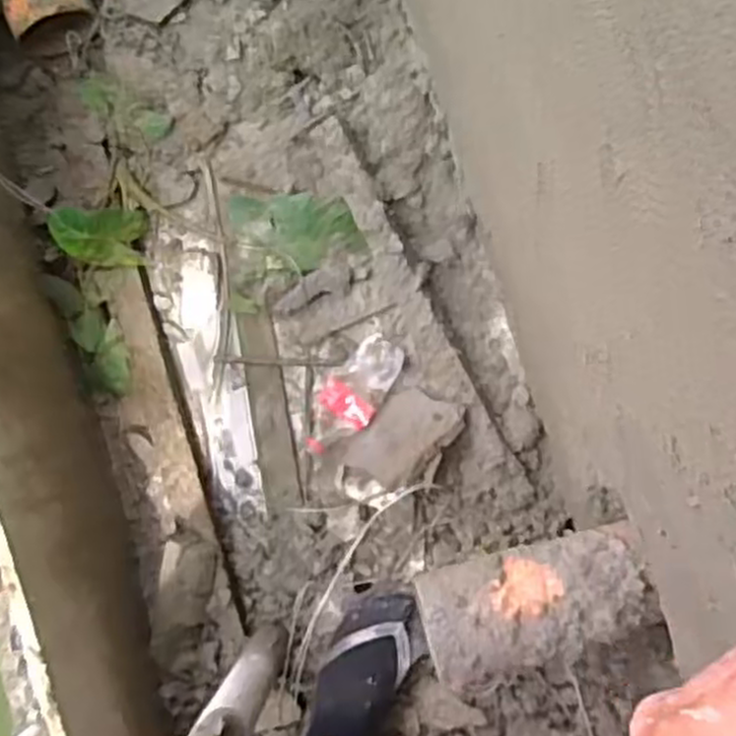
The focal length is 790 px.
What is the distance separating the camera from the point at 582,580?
2.725 ft

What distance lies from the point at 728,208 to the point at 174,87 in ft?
3.02

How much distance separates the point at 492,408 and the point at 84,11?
30.69 inches

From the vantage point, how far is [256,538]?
1099 millimetres

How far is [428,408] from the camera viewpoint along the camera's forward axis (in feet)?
3.45

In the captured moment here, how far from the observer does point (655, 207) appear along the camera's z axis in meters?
0.44

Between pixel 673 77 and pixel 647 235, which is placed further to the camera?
pixel 647 235

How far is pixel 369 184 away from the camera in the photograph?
103.6 cm

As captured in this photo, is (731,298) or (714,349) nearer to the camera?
(731,298)

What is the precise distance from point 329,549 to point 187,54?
725mm

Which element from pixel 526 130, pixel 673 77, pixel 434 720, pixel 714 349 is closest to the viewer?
pixel 673 77

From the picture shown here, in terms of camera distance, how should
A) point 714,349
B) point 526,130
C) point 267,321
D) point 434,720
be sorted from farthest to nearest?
point 267,321 > point 434,720 > point 526,130 > point 714,349

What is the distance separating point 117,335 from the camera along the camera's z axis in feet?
3.57

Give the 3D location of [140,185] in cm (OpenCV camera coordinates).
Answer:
(-32.5, -26.1, 110.9)

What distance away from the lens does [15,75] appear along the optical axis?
44.03 inches

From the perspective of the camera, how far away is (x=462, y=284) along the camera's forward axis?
111.5cm

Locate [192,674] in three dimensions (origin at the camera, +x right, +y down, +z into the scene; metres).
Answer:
(-0.225, 0.390, 1.021)

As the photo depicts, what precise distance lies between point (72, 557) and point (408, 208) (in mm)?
616

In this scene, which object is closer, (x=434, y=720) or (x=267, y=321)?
(x=434, y=720)

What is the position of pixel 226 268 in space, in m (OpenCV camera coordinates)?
(-0.202, -0.143, 1.114)

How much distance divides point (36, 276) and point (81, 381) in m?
0.16

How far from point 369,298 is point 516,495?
0.33 meters

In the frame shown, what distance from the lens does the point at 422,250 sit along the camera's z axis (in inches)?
43.58
